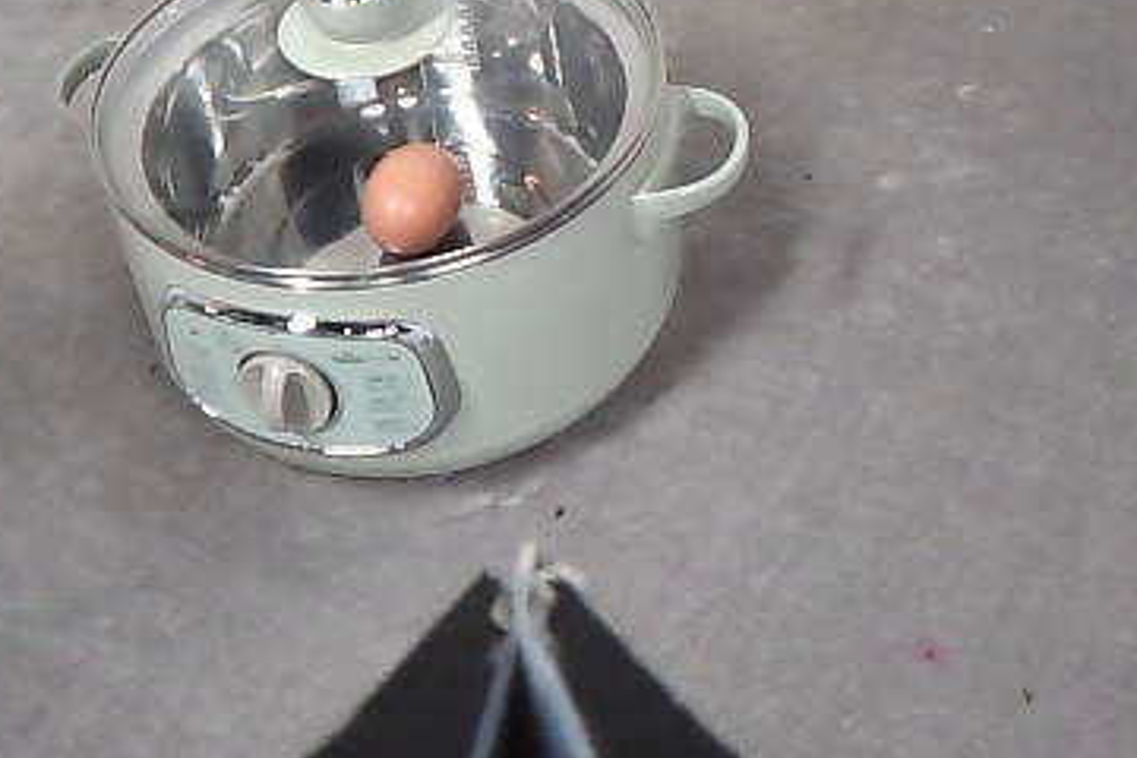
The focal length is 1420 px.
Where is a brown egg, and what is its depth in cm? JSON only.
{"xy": [415, 191], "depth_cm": 62.9}
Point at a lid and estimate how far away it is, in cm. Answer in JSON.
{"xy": [364, 36], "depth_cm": 56.1}
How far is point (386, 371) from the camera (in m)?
0.536
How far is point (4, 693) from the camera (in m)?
0.565
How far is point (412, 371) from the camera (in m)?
0.536
